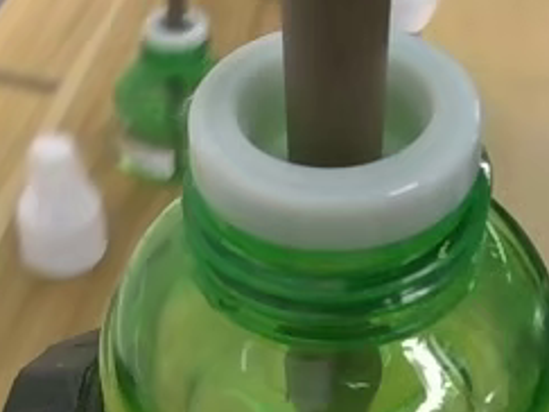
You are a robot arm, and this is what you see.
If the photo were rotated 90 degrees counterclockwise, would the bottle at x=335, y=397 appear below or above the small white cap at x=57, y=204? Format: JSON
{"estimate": "above"}
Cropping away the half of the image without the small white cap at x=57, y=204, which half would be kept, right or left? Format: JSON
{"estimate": "left"}
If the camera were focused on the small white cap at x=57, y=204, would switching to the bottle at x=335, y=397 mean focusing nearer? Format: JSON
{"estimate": "yes"}
